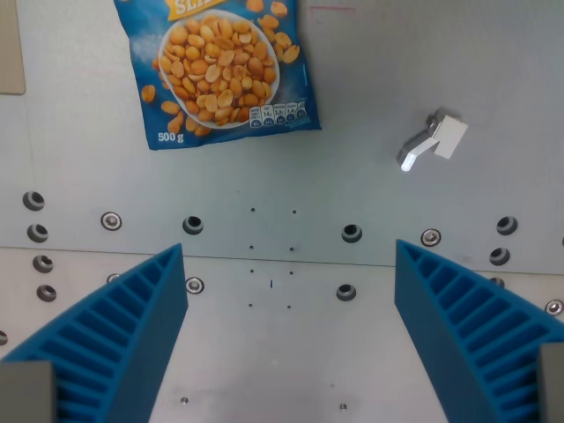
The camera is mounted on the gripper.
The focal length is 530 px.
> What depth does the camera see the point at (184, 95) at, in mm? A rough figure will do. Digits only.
407
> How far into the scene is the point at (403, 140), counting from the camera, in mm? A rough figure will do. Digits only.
442
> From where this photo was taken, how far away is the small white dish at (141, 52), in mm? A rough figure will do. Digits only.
not visible
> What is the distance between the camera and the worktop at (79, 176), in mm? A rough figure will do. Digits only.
454
